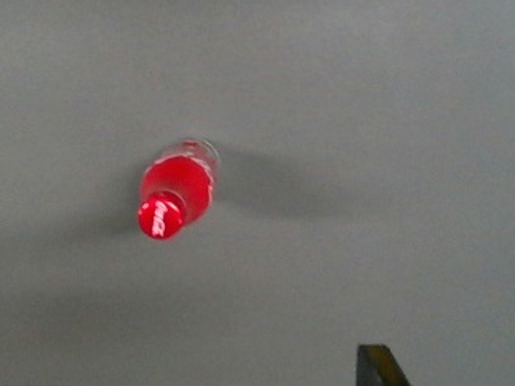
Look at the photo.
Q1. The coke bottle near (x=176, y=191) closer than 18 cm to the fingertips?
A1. nope

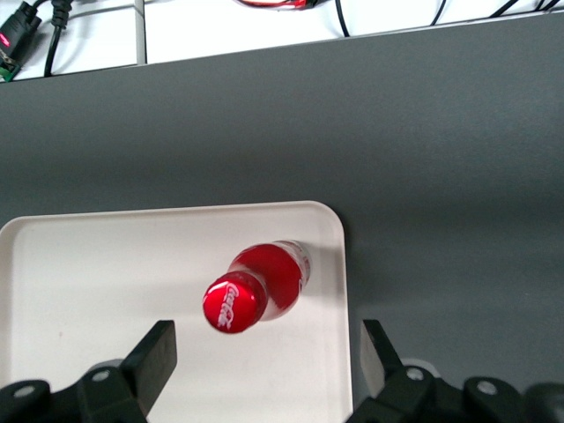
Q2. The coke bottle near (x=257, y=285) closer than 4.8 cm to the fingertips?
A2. yep

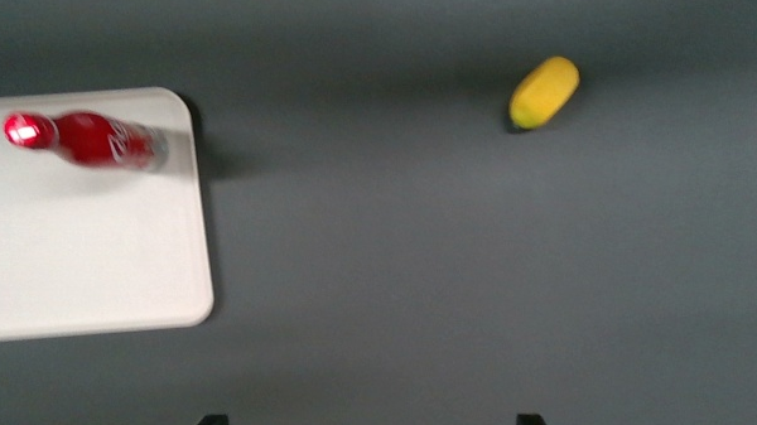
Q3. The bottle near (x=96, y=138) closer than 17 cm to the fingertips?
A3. nope

